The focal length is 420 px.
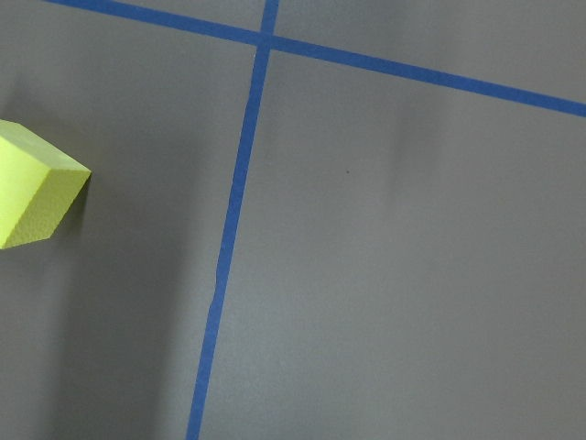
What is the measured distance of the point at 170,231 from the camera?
1.083 ft

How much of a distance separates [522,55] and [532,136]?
0.214ft

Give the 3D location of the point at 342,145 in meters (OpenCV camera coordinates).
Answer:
(0.039, -0.058, 0.335)

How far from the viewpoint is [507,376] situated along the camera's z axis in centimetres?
36.0

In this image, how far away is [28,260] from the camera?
0.324 m

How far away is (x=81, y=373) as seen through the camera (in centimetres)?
33.3

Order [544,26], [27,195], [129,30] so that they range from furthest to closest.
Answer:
[544,26] → [129,30] → [27,195]

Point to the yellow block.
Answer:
(31, 196)

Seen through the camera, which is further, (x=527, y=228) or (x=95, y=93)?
(x=527, y=228)

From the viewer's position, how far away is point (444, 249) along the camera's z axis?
0.347 meters

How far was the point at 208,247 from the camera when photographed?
1.093 ft

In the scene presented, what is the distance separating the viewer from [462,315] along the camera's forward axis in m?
0.353

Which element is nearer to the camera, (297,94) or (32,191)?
(32,191)

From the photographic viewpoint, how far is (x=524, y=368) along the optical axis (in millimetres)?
360

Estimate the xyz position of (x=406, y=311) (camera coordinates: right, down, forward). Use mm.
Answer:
(94, 77, 349)

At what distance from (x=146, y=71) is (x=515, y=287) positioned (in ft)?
1.131

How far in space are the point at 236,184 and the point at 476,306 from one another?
223 millimetres

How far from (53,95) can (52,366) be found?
20.9cm
